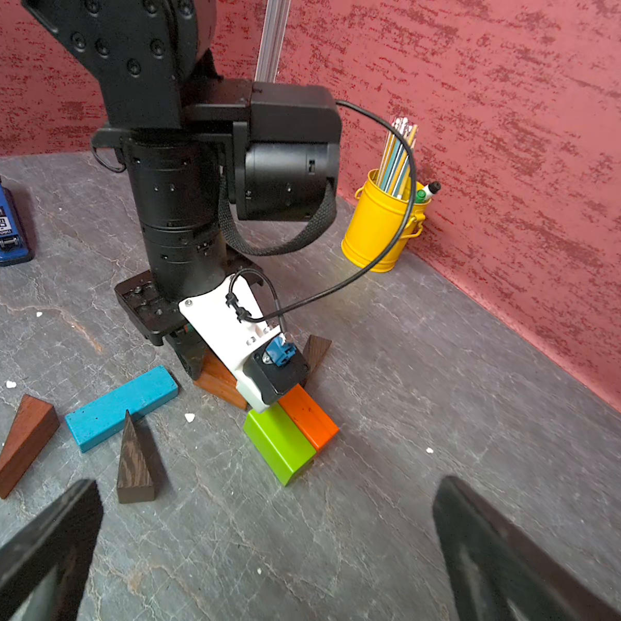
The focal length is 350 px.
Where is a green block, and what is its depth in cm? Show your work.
Pixel: (273, 432)
Endpoints: (260, 453), (296, 427)
Size in the image = √((296 - 260)² + (453 - 427)²) = 44 px
Actual size ≈ 3.7 cm
Depth = focal length × actual size / size in the image = 350 × 3.7 / 44 = 29.4 cm
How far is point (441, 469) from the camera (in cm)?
34.0
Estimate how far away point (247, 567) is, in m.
0.255
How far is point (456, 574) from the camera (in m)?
0.086
